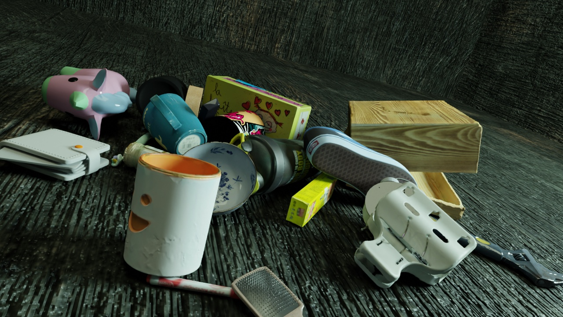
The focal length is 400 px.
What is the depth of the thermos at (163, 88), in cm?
84.8
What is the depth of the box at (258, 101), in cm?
84.3
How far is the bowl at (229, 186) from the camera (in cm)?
56.3
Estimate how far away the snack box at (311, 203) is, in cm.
64.1
